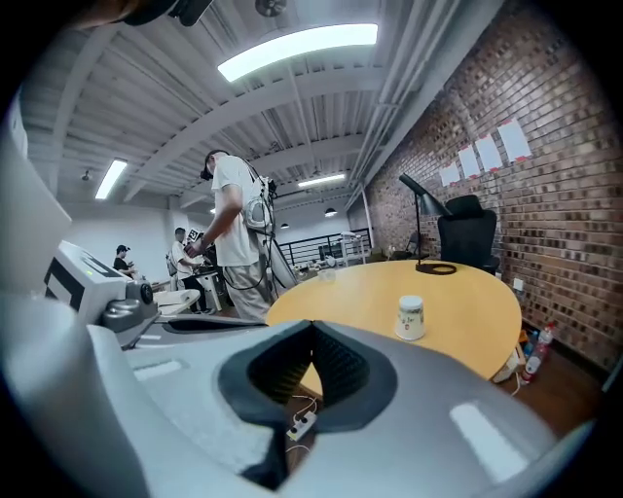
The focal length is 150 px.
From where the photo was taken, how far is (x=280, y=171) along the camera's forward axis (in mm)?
3595

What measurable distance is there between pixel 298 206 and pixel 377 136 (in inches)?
129.01

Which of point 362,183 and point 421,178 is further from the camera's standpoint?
point 362,183

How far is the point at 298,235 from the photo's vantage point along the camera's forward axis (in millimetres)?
5078

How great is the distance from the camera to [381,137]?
86.61 inches

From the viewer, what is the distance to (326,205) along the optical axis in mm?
4876

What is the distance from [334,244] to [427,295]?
4.557 metres

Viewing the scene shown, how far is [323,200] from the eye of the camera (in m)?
4.843

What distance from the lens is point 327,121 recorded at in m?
2.145

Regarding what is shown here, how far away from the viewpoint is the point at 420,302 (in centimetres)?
28.1

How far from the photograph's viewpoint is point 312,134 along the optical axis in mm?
2513

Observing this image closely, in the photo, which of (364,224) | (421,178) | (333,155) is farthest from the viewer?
(364,224)

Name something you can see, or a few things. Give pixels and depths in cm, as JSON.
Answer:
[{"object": "cup", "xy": [412, 318], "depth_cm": 27.7}]

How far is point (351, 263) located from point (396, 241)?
1.632 m

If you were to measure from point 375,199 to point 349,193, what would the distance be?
1053 mm

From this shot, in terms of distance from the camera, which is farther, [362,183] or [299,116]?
[362,183]

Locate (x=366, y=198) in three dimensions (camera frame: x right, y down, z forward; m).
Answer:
(1.807, -1.676, 4.709)

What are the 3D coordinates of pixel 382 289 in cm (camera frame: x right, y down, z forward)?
(30.0, 18.1, 59.7)
